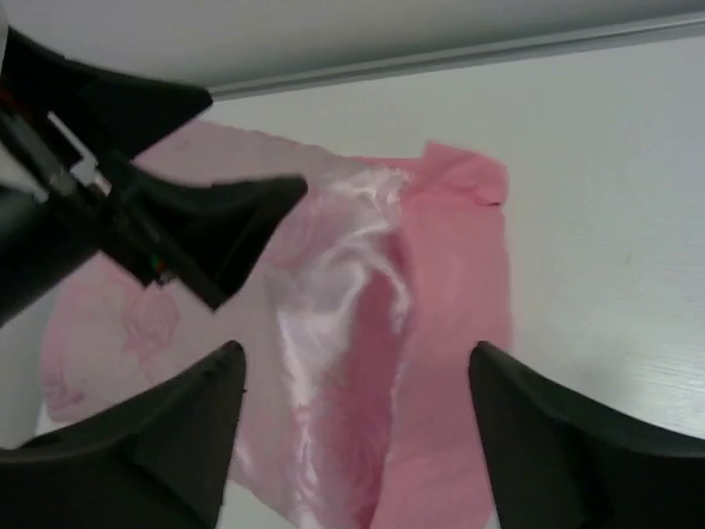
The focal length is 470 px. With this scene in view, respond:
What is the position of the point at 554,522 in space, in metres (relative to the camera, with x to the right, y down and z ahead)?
(0.036, 0.047, 0.082)

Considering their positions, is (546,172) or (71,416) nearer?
(546,172)

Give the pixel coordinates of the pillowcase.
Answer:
(369, 347)

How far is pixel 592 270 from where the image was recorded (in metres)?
0.425

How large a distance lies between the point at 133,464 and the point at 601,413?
0.082 meters

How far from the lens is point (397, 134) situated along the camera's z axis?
1.825 ft

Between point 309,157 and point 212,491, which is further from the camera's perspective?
point 309,157

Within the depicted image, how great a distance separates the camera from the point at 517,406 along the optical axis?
0.101 meters

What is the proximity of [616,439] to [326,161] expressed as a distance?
21.47 inches

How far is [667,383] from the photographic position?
38.0 centimetres

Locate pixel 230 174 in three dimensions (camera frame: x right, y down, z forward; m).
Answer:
(-0.169, -0.125, 0.664)

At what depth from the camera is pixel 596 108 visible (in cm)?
45.7

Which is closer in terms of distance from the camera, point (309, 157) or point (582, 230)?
point (582, 230)

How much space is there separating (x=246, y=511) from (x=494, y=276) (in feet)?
1.266

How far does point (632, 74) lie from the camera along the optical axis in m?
0.448

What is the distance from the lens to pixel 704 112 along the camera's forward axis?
16.27 inches

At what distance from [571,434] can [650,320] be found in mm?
389

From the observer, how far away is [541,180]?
0.467 m
